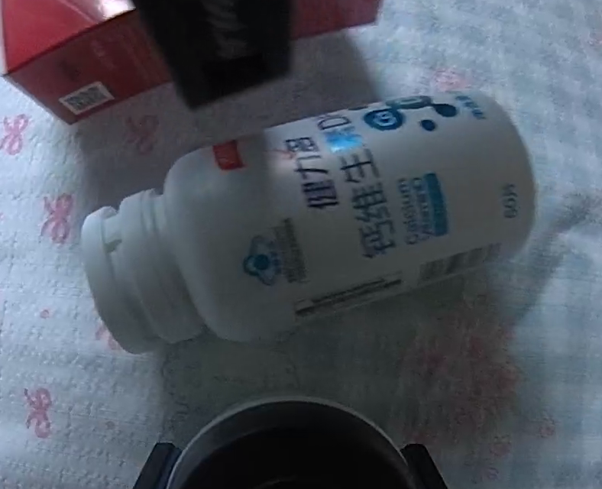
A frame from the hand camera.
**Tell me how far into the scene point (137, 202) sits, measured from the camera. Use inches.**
3.8

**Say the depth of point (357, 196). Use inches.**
3.6

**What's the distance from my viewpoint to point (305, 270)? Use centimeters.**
9.2

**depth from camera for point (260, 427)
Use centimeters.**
7.4

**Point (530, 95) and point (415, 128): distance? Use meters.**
0.091

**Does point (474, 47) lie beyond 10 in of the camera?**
no

